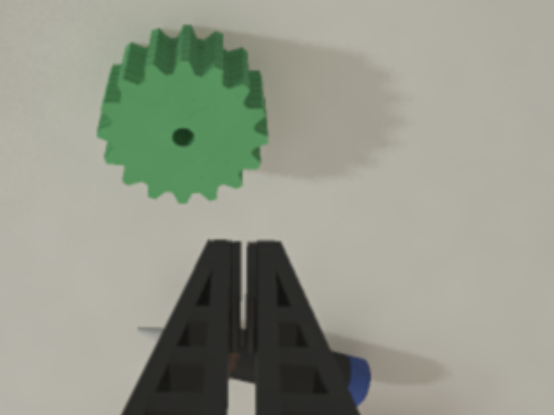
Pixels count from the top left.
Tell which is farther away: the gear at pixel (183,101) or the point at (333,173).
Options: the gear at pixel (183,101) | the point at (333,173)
the point at (333,173)
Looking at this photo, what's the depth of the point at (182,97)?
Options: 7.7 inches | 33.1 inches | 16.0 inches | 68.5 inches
7.7 inches
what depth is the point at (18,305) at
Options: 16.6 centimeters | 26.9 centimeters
26.9 centimeters
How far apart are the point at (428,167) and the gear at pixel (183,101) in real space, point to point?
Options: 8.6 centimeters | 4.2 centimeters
8.6 centimeters
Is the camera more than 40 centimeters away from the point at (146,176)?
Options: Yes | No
No
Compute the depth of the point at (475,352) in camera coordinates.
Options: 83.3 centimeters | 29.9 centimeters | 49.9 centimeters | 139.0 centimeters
29.9 centimeters
